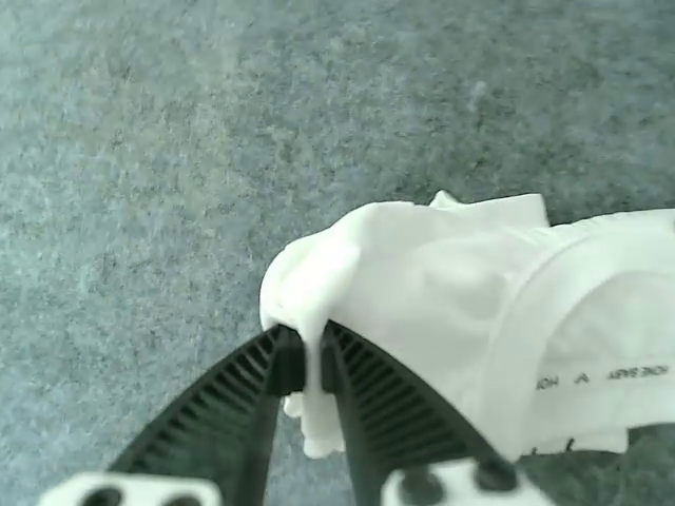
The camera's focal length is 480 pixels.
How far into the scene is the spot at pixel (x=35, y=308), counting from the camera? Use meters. I'd say 0.226 meters.
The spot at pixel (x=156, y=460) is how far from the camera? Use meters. 0.080 meters or so.
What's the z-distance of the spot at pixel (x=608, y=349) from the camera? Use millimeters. Roughly 167 millimeters.
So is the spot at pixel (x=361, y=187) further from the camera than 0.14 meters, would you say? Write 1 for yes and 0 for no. 1
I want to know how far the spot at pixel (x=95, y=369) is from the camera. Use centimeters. Close to 22.3 centimeters.
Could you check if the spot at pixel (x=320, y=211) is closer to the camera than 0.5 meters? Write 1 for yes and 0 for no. 1
